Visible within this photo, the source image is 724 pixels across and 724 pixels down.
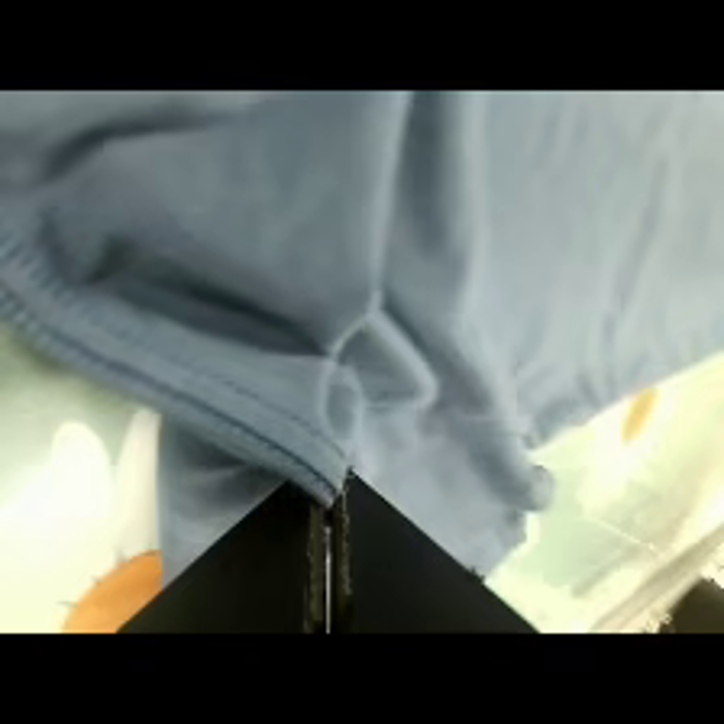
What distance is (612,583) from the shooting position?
522mm

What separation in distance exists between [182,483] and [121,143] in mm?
83

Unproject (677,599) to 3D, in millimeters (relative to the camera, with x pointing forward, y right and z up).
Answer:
(625, 274, -181)

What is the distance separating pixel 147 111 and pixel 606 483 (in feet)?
1.183

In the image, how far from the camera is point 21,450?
16.1 cm

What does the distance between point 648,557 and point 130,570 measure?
18.46 inches

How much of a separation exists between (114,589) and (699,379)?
40.7cm

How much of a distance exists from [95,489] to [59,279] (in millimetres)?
54

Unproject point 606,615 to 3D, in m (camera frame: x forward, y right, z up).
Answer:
(0.541, 0.187, -0.168)

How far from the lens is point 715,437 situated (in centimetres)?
56.7

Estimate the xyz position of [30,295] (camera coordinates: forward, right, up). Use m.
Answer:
(0.146, -0.058, 0.015)

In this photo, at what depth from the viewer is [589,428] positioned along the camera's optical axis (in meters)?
0.384

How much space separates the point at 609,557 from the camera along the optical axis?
49.3 centimetres

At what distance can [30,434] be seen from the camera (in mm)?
162

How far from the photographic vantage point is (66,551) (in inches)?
7.08

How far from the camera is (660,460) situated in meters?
0.492

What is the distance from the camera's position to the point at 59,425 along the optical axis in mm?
166

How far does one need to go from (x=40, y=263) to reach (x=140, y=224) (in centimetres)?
2.0
